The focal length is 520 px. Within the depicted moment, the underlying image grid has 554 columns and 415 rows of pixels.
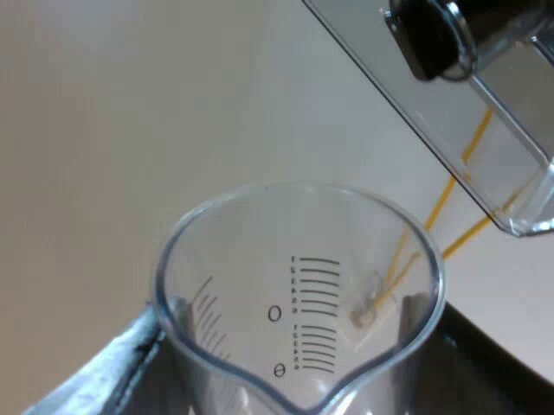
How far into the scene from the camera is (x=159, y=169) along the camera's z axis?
78.2 centimetres

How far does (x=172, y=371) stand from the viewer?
101 millimetres

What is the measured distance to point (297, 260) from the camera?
0.129 m

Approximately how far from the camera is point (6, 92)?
74.0 cm

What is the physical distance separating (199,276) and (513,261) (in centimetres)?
83.9

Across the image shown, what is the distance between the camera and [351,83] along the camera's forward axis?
0.839 m

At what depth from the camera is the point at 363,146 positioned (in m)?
0.849

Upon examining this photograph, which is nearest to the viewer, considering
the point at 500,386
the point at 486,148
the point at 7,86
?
the point at 500,386

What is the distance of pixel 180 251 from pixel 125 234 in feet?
2.338

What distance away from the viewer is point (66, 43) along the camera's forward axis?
74.0cm

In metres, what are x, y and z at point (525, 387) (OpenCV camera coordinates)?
(0.036, 0.025, 0.079)

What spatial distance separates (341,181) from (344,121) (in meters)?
0.096

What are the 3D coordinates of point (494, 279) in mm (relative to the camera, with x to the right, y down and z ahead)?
(343, 96, 860)

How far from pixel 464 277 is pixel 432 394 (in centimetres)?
81.4

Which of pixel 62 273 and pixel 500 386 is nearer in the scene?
pixel 500 386

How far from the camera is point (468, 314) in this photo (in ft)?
2.846

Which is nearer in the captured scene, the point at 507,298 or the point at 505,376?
the point at 505,376

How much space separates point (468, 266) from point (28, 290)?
0.685 metres

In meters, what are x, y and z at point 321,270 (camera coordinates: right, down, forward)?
(0.009, 0.012, 0.128)

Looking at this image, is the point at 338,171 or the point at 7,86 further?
the point at 338,171

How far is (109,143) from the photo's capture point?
76.5 cm

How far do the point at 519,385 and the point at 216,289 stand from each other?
67 mm

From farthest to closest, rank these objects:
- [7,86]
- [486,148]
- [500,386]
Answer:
[486,148] > [7,86] > [500,386]
